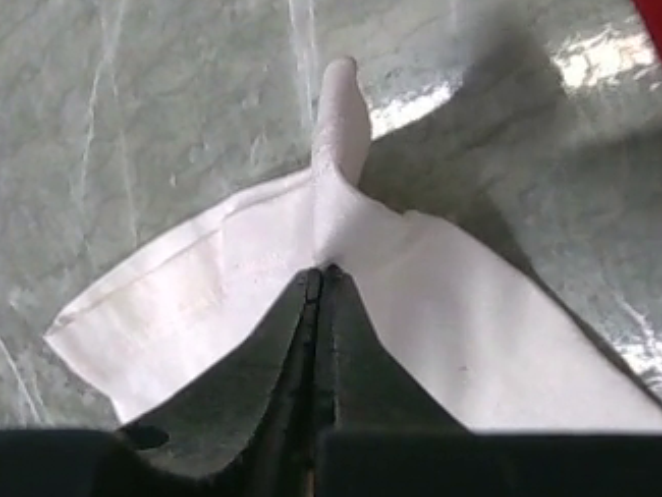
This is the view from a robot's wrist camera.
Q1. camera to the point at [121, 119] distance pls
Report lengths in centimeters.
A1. 24.1cm

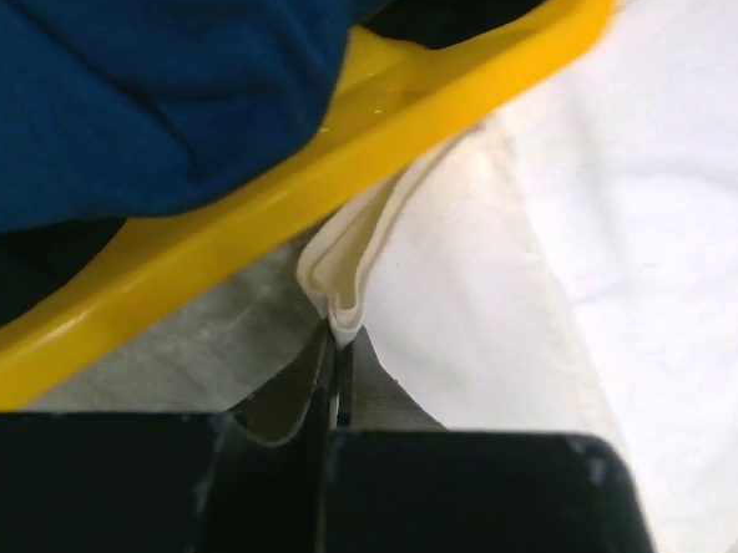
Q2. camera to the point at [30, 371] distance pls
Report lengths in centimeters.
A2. 9.8cm

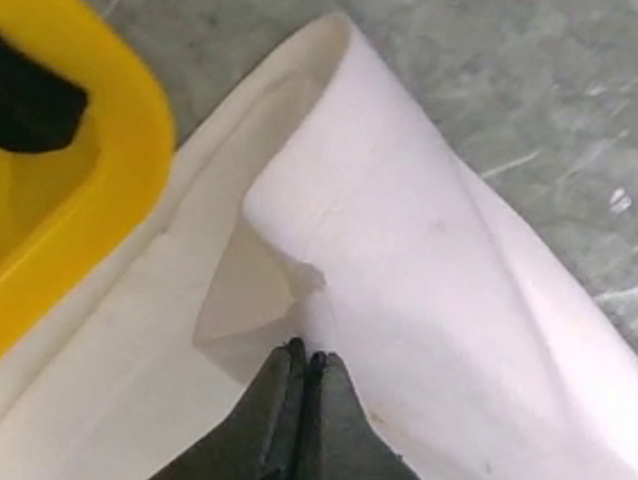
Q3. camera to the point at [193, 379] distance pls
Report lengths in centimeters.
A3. 23.1cm

